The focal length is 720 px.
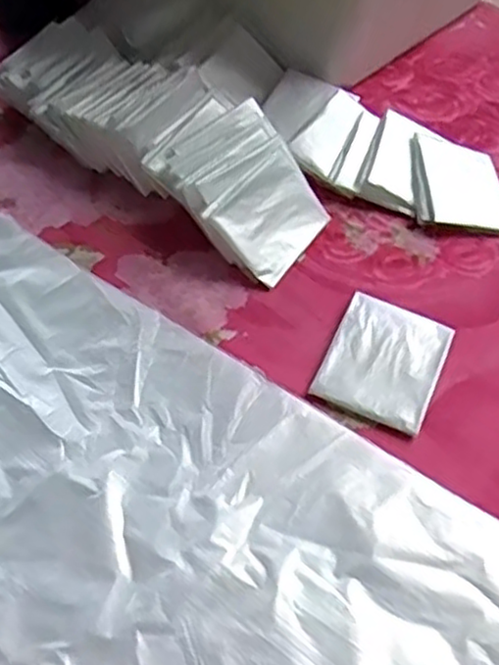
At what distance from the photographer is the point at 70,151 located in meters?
0.53

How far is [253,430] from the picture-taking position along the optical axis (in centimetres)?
39.6

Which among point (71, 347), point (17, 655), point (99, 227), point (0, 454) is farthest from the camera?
point (99, 227)

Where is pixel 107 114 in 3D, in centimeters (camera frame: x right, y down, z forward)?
(-10.1, -15.5, 50.3)

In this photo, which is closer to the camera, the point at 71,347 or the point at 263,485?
the point at 263,485

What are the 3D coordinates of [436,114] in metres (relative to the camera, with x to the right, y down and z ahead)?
(0.152, -0.179, 0.601)

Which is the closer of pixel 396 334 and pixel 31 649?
pixel 31 649

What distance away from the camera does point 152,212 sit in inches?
19.93

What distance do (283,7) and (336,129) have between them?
0.12 metres

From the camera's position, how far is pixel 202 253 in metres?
0.49

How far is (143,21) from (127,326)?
0.956ft

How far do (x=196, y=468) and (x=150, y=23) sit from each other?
1.250ft

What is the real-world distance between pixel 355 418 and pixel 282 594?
0.11 metres

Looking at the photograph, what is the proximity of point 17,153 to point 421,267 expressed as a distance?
0.31m

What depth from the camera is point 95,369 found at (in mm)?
413

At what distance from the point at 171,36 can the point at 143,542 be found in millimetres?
403

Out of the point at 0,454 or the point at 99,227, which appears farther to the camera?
the point at 99,227

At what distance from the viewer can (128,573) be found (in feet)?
1.12

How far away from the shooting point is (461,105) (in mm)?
612

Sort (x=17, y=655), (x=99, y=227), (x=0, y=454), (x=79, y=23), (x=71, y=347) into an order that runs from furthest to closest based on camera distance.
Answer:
(x=79, y=23) > (x=99, y=227) > (x=71, y=347) > (x=0, y=454) > (x=17, y=655)

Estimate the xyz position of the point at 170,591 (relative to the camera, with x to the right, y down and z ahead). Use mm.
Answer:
(-37, 120, 339)

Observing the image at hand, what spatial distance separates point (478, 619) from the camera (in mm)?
342

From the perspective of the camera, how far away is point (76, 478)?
14.45 inches
